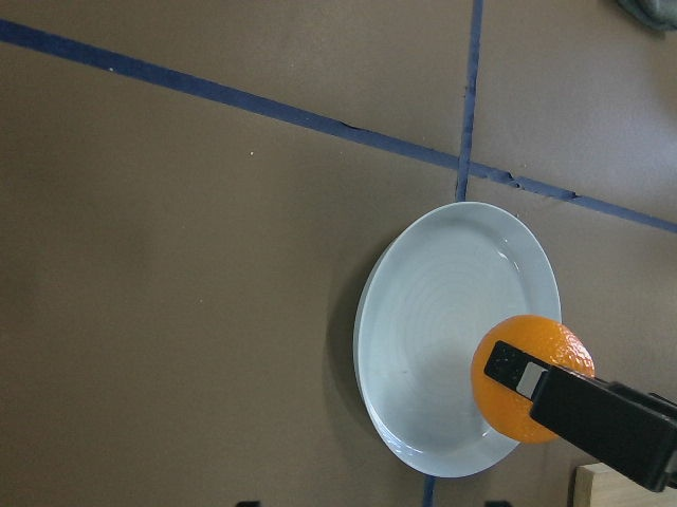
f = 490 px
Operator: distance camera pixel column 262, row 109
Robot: I'd say 281 mm.
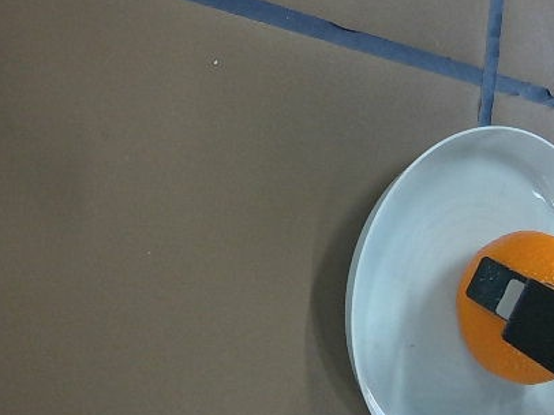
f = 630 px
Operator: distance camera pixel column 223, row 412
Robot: I'd say 285 mm.
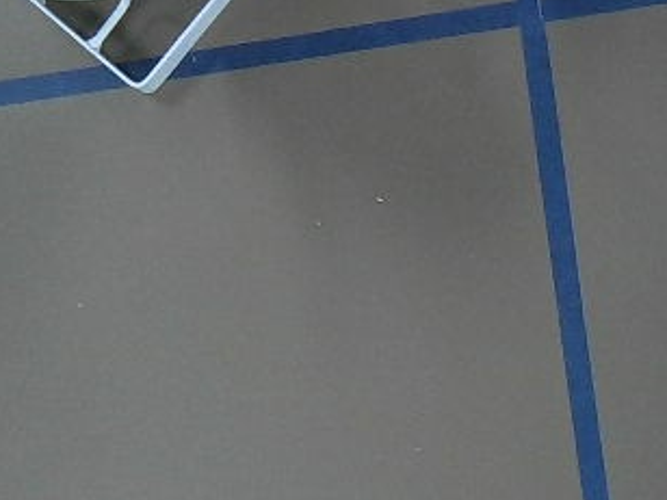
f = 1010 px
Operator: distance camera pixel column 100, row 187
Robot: I'd say 406 mm.
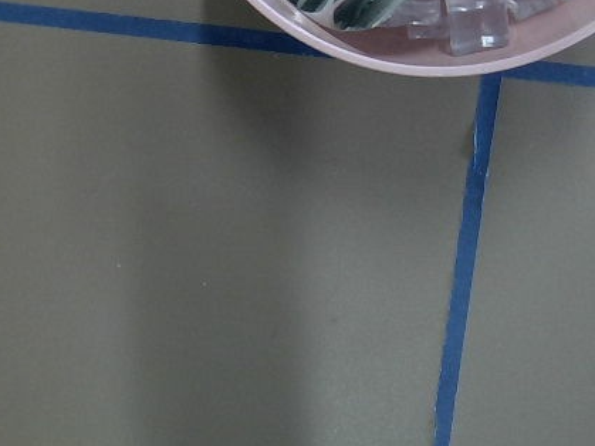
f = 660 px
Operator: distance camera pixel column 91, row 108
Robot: I'd say 345 mm.
